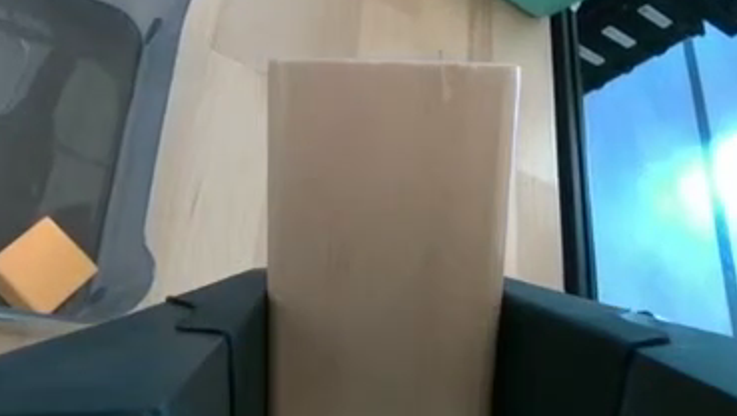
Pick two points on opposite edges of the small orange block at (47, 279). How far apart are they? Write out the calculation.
Physical size ~ 3.1 cm
Edge pixels: (12, 244), (67, 299)
Size in pixels = sqrt((67 - 12)**2 + (299 - 244)**2) = 78 px
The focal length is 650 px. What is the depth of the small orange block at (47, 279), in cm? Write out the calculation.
Distance = focal length * physical size / size in pixels = 650 * 3.1 / 78 = 25.8 cm
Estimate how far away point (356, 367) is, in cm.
8.9
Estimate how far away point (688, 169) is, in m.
2.24
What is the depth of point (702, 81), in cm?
246.5
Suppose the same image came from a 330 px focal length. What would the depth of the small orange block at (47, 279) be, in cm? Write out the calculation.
Distance = focal length * physical size / size in pixels = 330 * 3.1 / 78 = 13.1 cm
